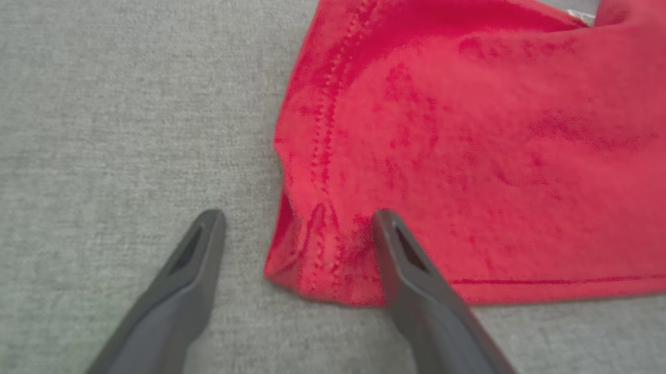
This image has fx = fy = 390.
Find the depth of the spot at pixel (278, 112). I need it in inches. Round it.
5
Measure the spot at pixel (427, 243) to the spot at pixel (509, 197), straight line. I need it in inches. Round it.
1
In this picture, how far from the camera is the spot at pixel (427, 243)? I need it in inches. Round it.
4
What's the depth to the spot at pixel (45, 114)? I need it in inches. Round it.
4
Could you tell me how far apart the spot at pixel (45, 114) and the spot at pixel (131, 250) really are? I need it in inches. Round it.
2
